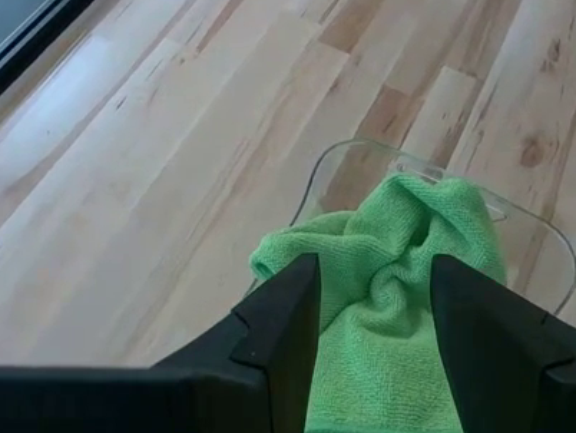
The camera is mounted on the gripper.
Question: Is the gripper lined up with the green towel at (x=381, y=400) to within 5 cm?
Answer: Nope.

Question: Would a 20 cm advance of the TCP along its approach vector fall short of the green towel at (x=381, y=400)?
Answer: Nope.

